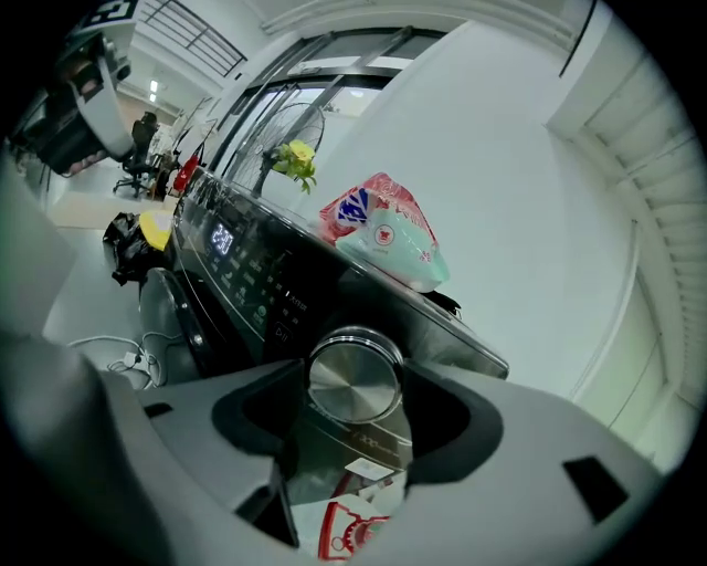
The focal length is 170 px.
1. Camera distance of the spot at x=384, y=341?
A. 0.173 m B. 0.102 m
B
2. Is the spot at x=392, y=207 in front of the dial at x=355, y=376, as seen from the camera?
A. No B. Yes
A
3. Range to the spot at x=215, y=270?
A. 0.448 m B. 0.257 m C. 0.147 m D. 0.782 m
C
